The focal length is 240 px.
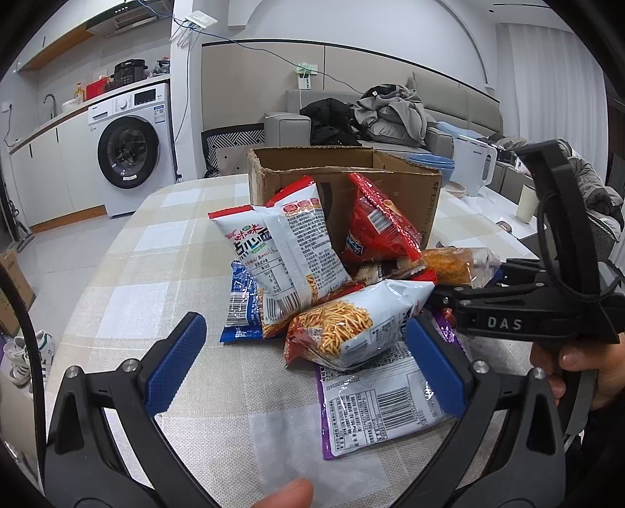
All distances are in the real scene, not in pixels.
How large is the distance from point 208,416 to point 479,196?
136.9cm

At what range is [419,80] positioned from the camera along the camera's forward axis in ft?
8.243

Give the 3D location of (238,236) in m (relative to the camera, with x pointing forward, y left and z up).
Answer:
(0.192, 0.055, 0.008)

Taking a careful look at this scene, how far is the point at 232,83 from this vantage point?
2127 millimetres

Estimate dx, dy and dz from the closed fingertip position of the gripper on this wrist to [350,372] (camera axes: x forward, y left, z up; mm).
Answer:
(51, -37, -71)

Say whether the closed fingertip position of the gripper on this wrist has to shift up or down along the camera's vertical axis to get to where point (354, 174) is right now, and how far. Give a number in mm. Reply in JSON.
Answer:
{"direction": "up", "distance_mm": 109}

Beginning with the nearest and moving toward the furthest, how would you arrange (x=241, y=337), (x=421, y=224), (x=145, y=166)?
(x=241, y=337) → (x=421, y=224) → (x=145, y=166)

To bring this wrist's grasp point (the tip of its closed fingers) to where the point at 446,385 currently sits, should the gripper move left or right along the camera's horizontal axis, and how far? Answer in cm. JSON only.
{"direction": "right", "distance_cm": 5.2}

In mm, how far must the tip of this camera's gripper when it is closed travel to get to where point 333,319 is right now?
41

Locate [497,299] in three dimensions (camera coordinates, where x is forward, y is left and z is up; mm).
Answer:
(134, -138, -38)

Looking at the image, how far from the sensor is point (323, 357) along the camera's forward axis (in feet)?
0.528

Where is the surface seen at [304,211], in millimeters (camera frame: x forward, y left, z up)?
(214, 2, 31)

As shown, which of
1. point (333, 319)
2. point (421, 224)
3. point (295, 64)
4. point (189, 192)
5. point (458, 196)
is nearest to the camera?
point (333, 319)

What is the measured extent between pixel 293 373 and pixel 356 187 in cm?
20.0

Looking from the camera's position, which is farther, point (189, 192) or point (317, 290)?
point (189, 192)

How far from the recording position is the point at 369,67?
2349 mm

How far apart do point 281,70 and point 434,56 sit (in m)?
2.321

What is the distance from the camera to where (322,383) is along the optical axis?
184 mm

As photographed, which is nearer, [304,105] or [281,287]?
[281,287]

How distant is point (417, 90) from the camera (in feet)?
8.454

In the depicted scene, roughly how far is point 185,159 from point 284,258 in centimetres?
206.7

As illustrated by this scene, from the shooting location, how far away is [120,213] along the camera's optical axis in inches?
69.65

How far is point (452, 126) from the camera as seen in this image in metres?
2.436

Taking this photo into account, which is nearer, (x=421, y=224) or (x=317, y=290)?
(x=317, y=290)

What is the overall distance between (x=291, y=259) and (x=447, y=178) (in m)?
0.938

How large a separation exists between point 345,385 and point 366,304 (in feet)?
0.238

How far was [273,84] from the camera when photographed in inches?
88.89
